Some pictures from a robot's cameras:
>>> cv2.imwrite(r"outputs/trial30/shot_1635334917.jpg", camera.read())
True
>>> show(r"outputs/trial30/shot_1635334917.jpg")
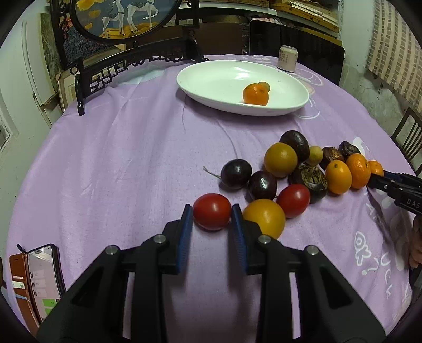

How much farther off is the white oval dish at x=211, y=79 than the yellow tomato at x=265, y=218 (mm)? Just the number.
210
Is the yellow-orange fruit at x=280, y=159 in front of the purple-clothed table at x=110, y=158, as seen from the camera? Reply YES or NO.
YES
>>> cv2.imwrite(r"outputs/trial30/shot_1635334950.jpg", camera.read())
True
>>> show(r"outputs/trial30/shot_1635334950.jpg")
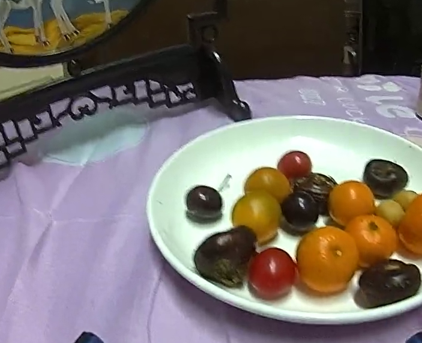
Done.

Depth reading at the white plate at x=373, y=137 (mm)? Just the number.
348
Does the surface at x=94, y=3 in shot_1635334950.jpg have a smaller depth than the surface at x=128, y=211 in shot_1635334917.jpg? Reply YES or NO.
NO
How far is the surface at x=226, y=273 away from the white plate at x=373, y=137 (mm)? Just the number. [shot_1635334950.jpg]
224
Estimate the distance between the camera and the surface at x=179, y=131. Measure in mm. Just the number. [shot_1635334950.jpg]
465
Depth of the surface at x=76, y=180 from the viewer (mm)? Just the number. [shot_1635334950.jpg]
395
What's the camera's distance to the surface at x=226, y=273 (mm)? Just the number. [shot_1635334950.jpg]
219
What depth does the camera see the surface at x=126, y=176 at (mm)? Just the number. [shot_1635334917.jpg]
165
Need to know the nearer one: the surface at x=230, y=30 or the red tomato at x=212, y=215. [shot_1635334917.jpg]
red tomato at x=212, y=215
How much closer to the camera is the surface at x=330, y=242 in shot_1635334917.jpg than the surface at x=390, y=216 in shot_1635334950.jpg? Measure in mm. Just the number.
131
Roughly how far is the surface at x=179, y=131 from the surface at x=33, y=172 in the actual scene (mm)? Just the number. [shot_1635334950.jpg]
192
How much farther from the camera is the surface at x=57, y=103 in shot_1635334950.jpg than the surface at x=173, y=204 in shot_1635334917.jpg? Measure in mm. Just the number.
278
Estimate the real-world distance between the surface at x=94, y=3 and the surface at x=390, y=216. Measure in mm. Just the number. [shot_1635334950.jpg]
378
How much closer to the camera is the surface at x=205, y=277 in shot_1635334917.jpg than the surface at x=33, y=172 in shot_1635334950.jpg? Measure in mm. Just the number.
316
